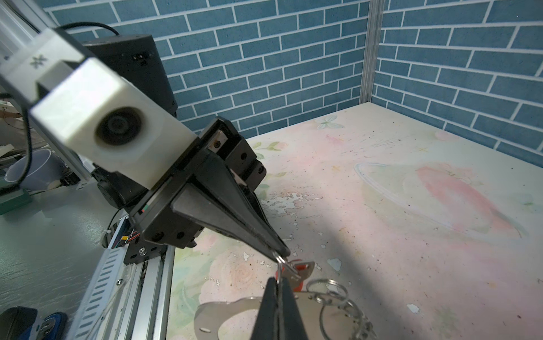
what is distance of pixel 133,284 to the camera
[a] 209 millimetres [b] 137 millimetres [c] 484 millimetres [d] 318 millimetres

[d]

Of the two, pixel 441,197 and pixel 241,160, which one is farther back?
[a] pixel 241,160 [b] pixel 441,197

[b]

What's the depth of pixel 164,185 in this frame?
[a] 234 millimetres [b] 80 millimetres [c] 137 millimetres [d] 47 millimetres

[c]

Tell me the distance from the camera to pixel 337,152.
[a] 518 millimetres [b] 870 millimetres

[a]

Give an estimate of the distance between pixel 337,152 and pixel 441,197.
[a] 235 millimetres [b] 426 millimetres

[a]

pixel 132,301 vs pixel 56,172, which is further away
[a] pixel 56,172 [b] pixel 132,301

[a]

Any idea how far pixel 241,160 is from pixel 164,185?
[a] 40 millimetres [b] 26 millimetres [c] 62 millimetres

[c]

